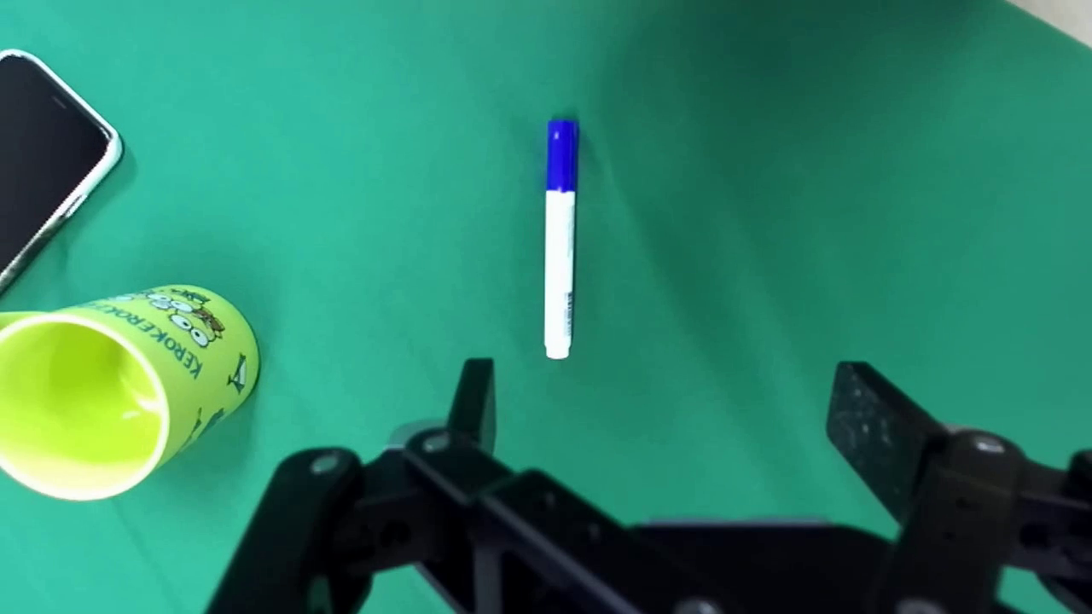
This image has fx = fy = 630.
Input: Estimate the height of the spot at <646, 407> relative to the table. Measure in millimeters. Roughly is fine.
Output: Its height is 0 millimeters.
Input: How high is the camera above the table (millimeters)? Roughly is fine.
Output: The camera is at 357 millimeters.
